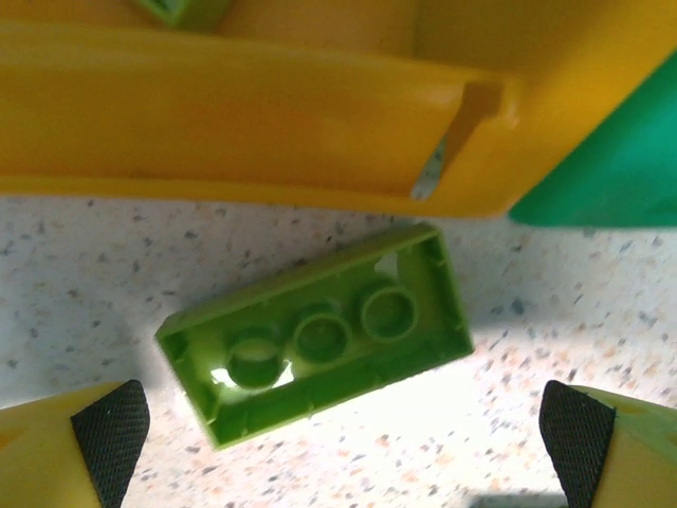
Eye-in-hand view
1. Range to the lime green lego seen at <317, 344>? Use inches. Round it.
About 4 inches from the camera.
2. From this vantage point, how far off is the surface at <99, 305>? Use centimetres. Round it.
It's roughly 10 centimetres from the lens.
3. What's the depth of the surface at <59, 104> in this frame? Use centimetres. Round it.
5 centimetres.
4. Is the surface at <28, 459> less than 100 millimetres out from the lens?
Yep
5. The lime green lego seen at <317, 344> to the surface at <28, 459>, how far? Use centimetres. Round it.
They're about 6 centimetres apart.
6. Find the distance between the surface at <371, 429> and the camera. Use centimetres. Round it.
Maybe 11 centimetres.
